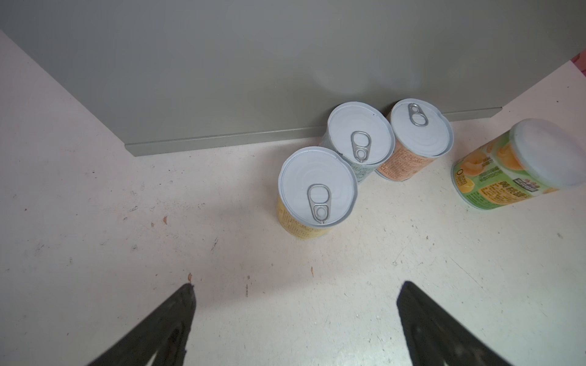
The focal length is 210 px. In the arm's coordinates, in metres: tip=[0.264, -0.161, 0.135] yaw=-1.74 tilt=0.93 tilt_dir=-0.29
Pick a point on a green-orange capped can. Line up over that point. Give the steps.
Green-orange capped can: pixel (494, 171)
Where the gripper would land: (273, 292)
Offset right in the picture ≈ 0.242 m
Offset up in the picture ≈ 0.111 m
Picture right, in the arm's axes = (cos(yaw), sin(yaw)) = (cos(-1.74), sin(-1.74)) = (-0.168, -0.986)
Picture up, in the arm's axes = (-sin(yaw), cos(yaw)) = (0.986, -0.168)
Move = offset right * picture right + offset up * picture up = 0.242 * (-0.168, -0.986) + 0.111 * (0.986, -0.168) = (0.069, -0.257) m
New position = tip + move = (0.264, -0.161) + (0.069, -0.257) = (0.333, -0.418) m
Length of the move = sqrt(0.069^2 + (-0.257)^2) = 0.266 m
Lined up already (within 0.02 m)? 0.266 >= 0.02, so no
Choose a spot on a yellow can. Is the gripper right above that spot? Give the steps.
Yellow can: pixel (316, 187)
Where the gripper would land: (273, 292)
Offset right in the picture ≈ 0.032 m
Offset up in the picture ≈ 0.082 m
Picture right, in the arm's axes = (cos(yaw), sin(yaw)) = (cos(-1.74), sin(-1.74)) = (-0.168, -0.986)
Picture up, in the arm's axes = (-sin(yaw), cos(yaw)) = (0.986, -0.168)
Move = offset right * picture right + offset up * picture up = 0.032 * (-0.168, -0.986) + 0.082 * (0.986, -0.168) = (0.075, -0.045) m
New position = tip + move = (0.264, -0.161) + (0.075, -0.045) = (0.339, -0.206) m
Length of the move = sqrt(0.075^2 + (-0.045)^2) = 0.087 m
Lined up (within 0.02 m)? 0.087 >= 0.02, so no
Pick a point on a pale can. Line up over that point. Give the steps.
Pale can: pixel (361, 136)
Where the gripper would land: (273, 292)
Offset right in the picture ≈ 0.082 m
Offset up in the picture ≈ 0.137 m
Picture right, in the arm's axes = (cos(yaw), sin(yaw)) = (cos(-1.74), sin(-1.74)) = (-0.168, -0.986)
Picture up, in the arm's axes = (-sin(yaw), cos(yaw)) = (0.986, -0.168)
Move = offset right * picture right + offset up * picture up = 0.082 * (-0.168, -0.986) + 0.137 * (0.986, -0.168) = (0.121, -0.104) m
New position = tip + move = (0.264, -0.161) + (0.121, -0.104) = (0.385, -0.265) m
Length of the move = sqrt(0.121^2 + (-0.104)^2) = 0.160 m
Lined up already (within 0.02 m)? 0.160 >= 0.02, so no
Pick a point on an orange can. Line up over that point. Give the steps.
Orange can: pixel (418, 130)
Where the gripper would land: (273, 292)
Offset right in the picture ≈ 0.153 m
Offset up in the picture ≈ 0.151 m
Picture right, in the arm's axes = (cos(yaw), sin(yaw)) = (cos(-1.74), sin(-1.74)) = (-0.168, -0.986)
Picture up, in the arm's axes = (-sin(yaw), cos(yaw)) = (0.986, -0.168)
Move = offset right * picture right + offset up * picture up = 0.153 * (-0.168, -0.986) + 0.151 * (0.986, -0.168) = (0.123, -0.176) m
New position = tip + move = (0.264, -0.161) + (0.123, -0.176) = (0.387, -0.337) m
Length of the move = sqrt(0.123^2 + (-0.176)^2) = 0.215 m
Lined up already (within 0.02 m)? 0.215 >= 0.02, so no
